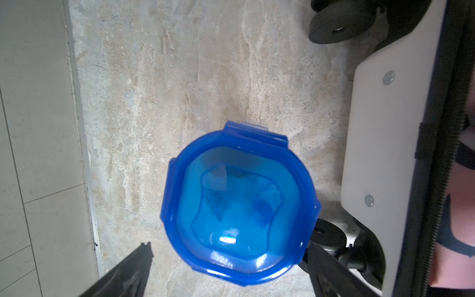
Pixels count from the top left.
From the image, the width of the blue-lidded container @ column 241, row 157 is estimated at 8.4 centimetres.
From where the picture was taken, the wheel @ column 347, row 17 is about 15.5 centimetres away.
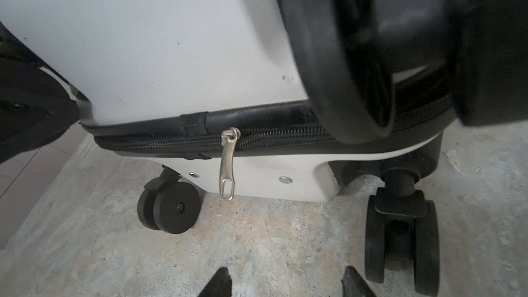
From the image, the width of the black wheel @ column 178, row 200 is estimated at 5.6 centimetres.
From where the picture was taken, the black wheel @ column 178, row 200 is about 26.0 centimetres away.
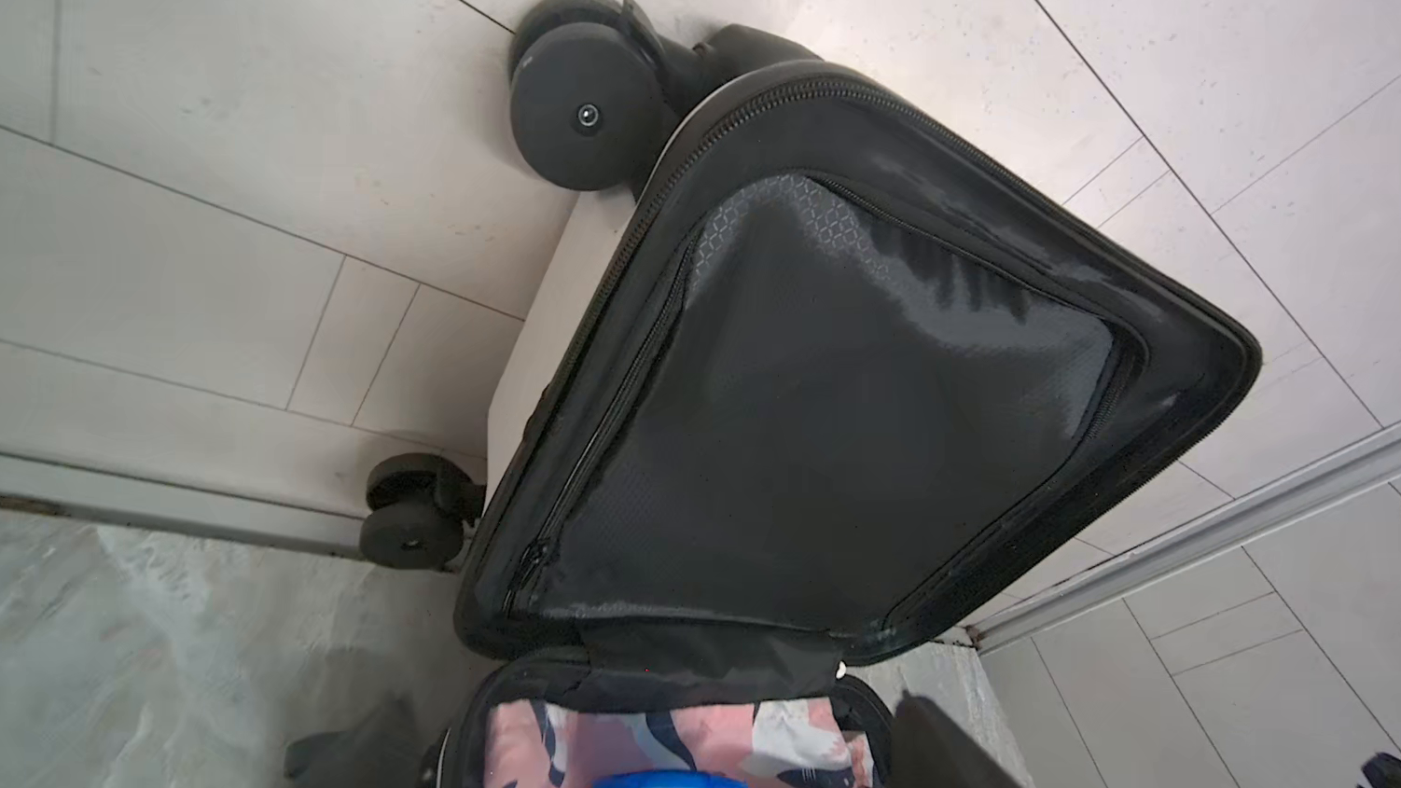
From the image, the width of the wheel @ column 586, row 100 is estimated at 5.7 centimetres.
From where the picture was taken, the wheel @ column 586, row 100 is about 23.5 centimetres away.
